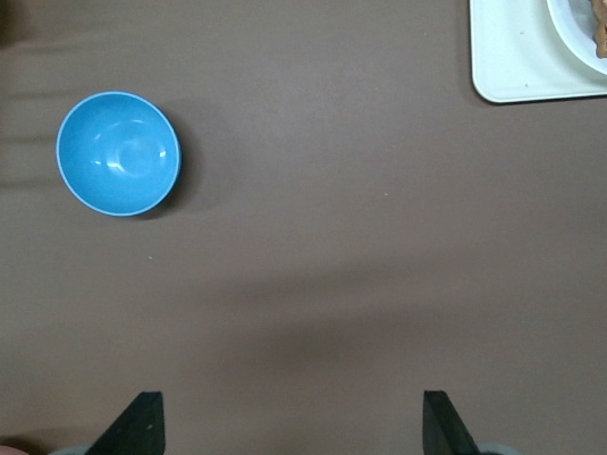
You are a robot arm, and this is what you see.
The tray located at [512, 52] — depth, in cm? That's 51.1 centimetres.
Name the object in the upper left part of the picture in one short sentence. It is an empty, round blue bowl.
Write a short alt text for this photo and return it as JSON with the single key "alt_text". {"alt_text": "Overhead view of a brown surface with a blue bowl at the upper left, part of a white tray at the upper right, and two dark gripper fingers at the bottom edge."}
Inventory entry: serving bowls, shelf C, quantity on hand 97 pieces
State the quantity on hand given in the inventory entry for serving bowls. 97 pieces
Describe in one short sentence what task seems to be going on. A gripper seems to be moving above a table set with dishes, perhaps to pick up or place something, but the exact task isn't clear.
